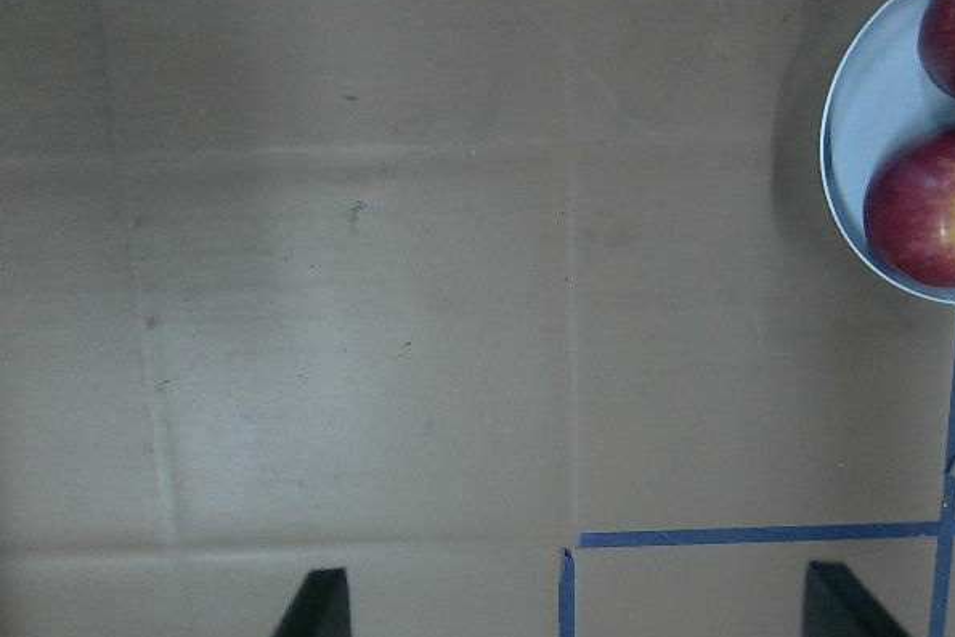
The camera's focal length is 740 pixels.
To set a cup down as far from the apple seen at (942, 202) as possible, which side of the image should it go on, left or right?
Left
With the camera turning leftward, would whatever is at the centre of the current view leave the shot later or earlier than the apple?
Later
